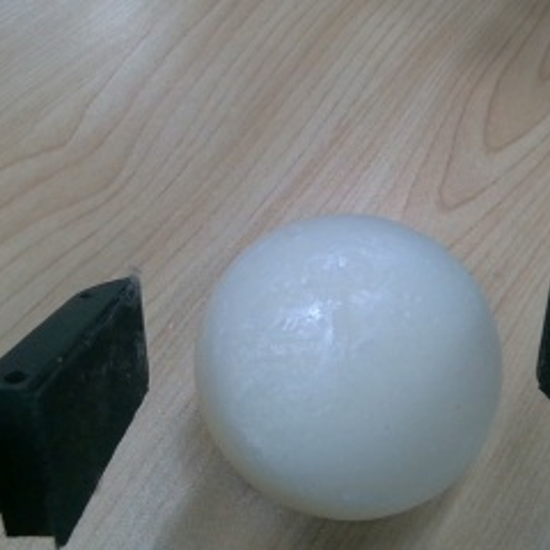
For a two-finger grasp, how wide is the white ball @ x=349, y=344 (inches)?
2.4
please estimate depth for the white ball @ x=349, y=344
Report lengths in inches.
3.8
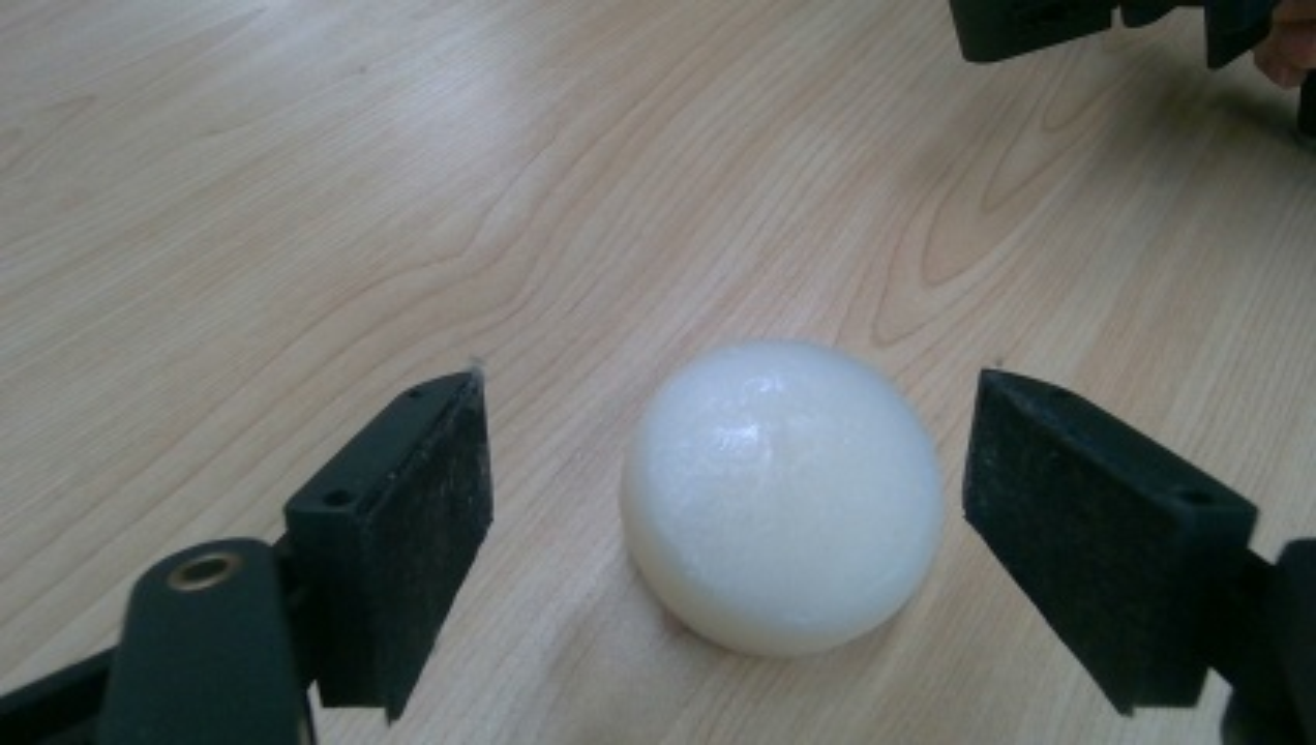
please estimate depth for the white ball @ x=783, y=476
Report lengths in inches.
5.1
